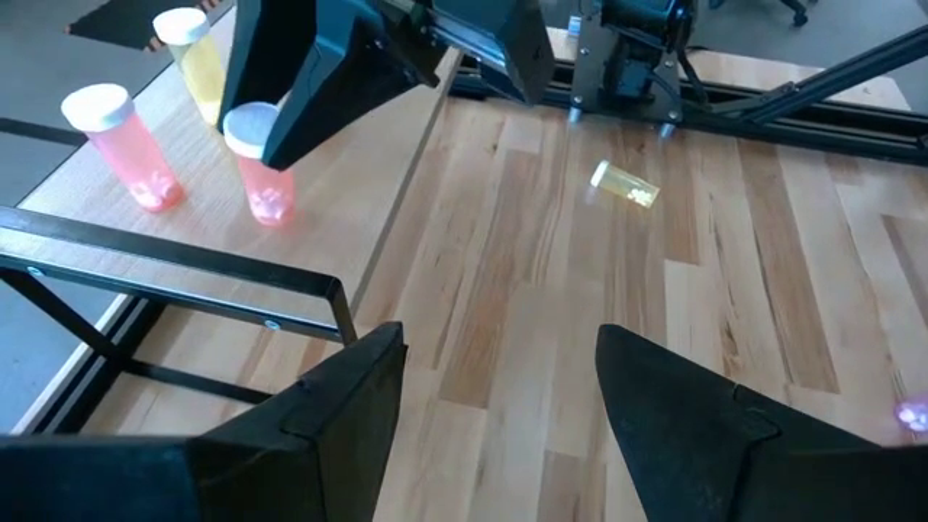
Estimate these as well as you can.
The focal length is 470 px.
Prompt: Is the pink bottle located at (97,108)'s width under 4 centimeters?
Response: Yes

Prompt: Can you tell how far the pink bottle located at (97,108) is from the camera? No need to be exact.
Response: 21 centimeters

